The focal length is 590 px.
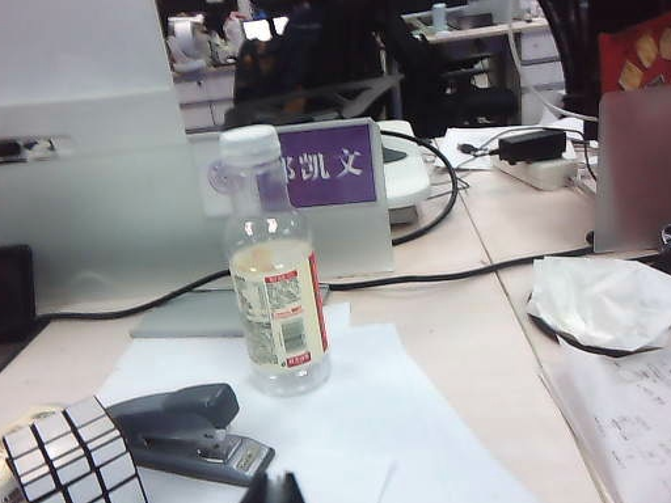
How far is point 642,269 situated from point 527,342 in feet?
0.34

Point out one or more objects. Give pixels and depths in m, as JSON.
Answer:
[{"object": "white paper sheet", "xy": [336, 461], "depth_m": 0.385}]

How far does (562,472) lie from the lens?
35.6 centimetres

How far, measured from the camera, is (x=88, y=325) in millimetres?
614

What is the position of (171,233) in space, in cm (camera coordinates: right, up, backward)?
(-17.6, 1.9, -63.5)

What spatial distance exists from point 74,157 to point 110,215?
0.224ft

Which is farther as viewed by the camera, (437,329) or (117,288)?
(117,288)

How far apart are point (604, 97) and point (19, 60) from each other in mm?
661

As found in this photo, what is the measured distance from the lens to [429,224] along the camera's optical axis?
735 mm

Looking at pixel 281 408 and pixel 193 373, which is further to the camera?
pixel 193 373

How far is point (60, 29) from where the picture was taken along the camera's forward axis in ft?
2.28

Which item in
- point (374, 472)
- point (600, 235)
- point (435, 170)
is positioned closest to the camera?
point (374, 472)

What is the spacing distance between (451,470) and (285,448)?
0.11 meters

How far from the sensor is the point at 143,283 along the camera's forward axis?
2.177 ft

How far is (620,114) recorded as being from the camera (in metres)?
0.56

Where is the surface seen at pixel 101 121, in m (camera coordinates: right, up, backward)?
(-0.286, 0.159, -0.727)

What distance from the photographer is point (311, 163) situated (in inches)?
23.14

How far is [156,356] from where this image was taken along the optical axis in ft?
1.76
